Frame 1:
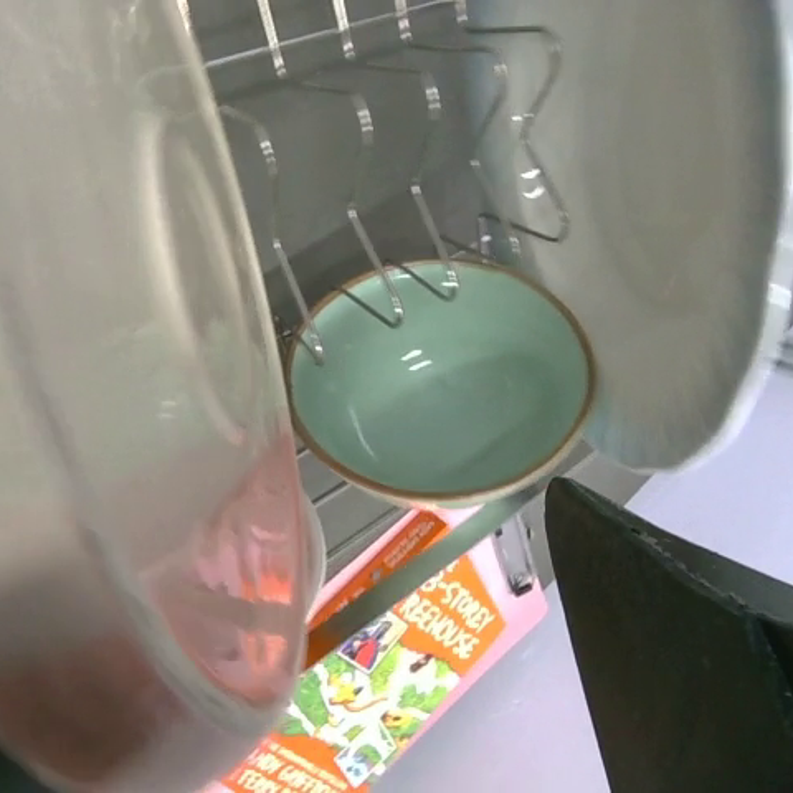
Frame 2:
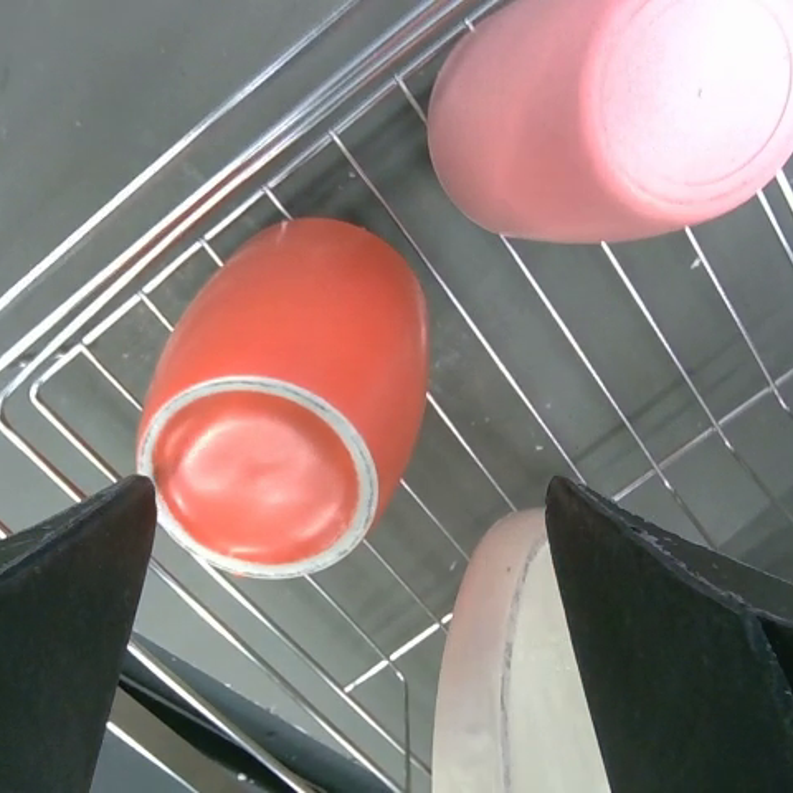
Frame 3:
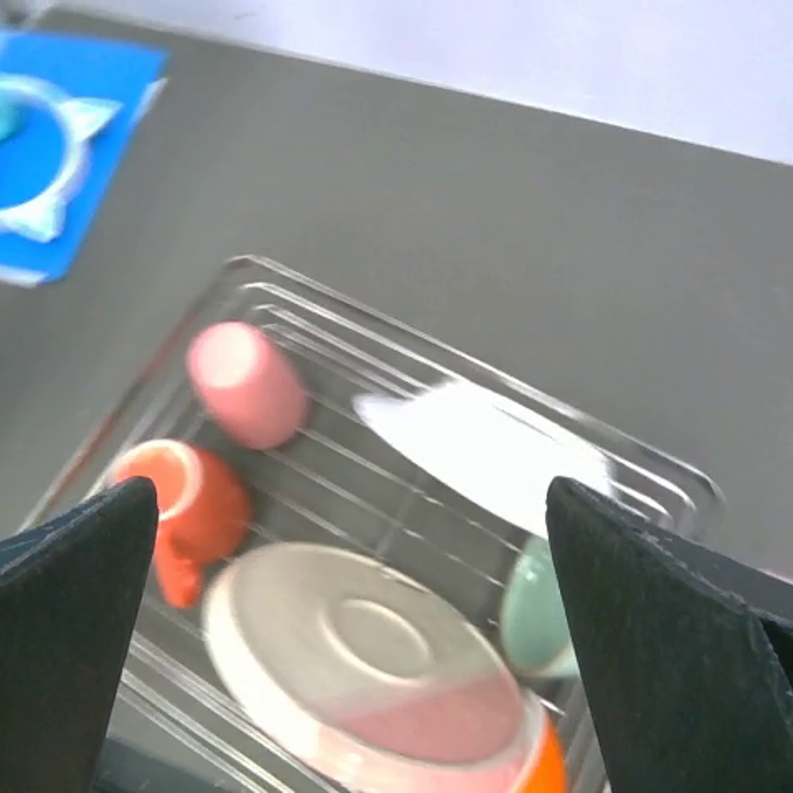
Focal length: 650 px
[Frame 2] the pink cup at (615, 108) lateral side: right
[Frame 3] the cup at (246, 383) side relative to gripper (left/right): left
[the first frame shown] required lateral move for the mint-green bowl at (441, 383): right
